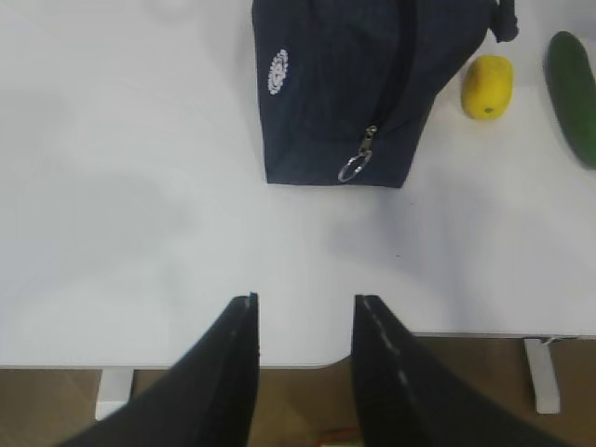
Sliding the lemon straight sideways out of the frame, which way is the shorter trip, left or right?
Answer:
right
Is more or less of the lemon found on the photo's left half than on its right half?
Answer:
less
